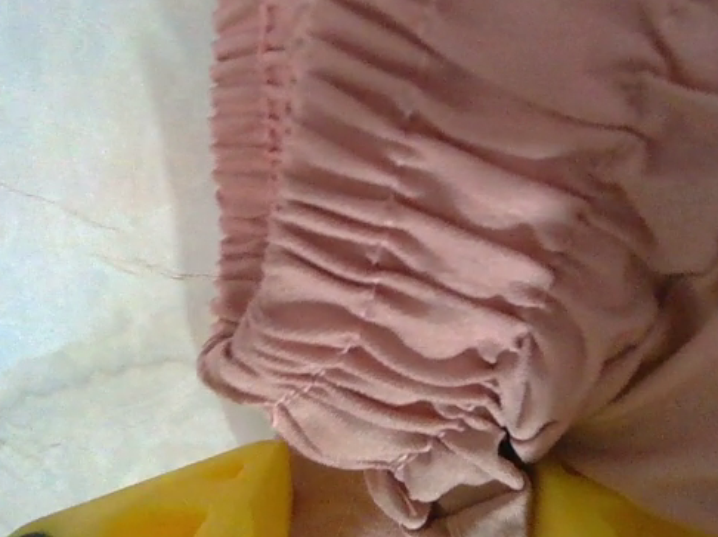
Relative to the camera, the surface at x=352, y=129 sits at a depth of 6.4 cm.
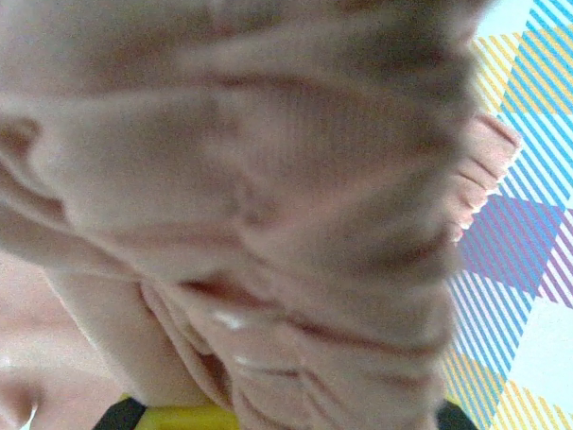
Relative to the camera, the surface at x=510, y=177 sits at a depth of 39.0 cm.
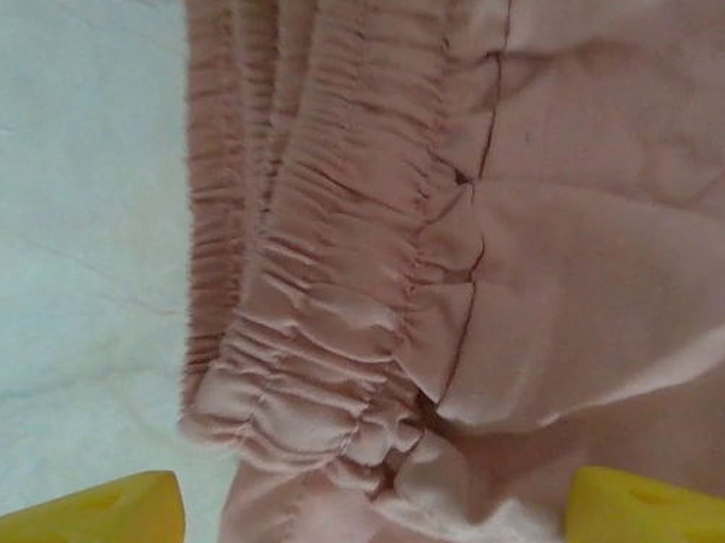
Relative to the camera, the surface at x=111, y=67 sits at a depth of 17.0 cm.
